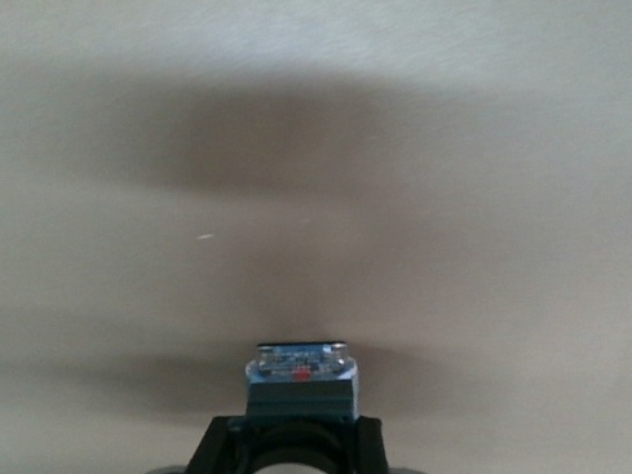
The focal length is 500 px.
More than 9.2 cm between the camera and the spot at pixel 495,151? yes
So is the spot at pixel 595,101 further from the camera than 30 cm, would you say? no
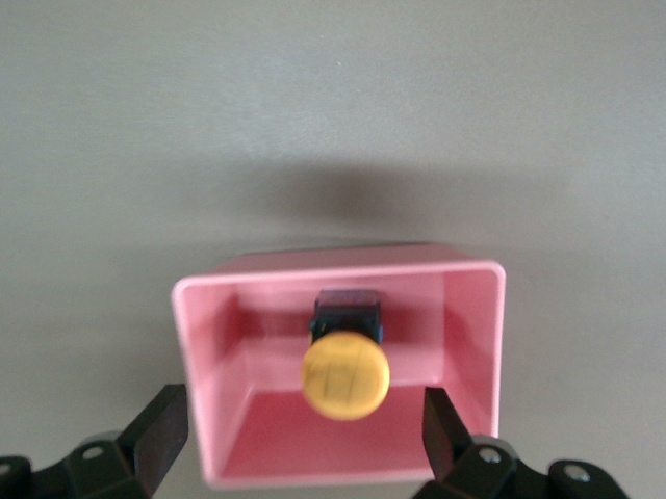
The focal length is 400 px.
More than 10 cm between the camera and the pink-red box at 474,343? yes
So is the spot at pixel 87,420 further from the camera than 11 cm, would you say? yes
